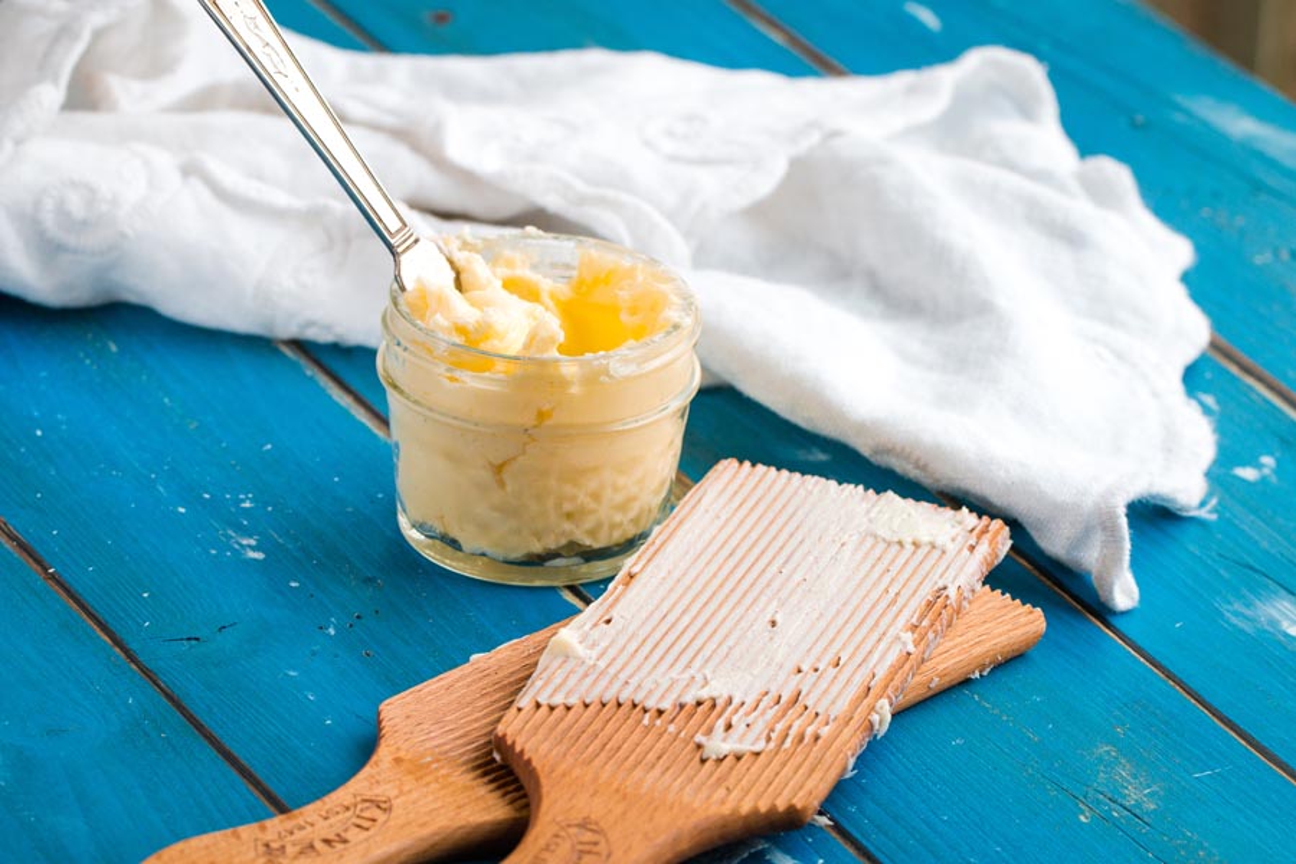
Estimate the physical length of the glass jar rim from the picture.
2.5 inches.

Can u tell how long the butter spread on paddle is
4.1 inches.

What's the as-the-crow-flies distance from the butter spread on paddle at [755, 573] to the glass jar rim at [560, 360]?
2.4 inches.

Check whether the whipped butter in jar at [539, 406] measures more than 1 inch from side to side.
Yes.

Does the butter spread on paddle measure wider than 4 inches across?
No.

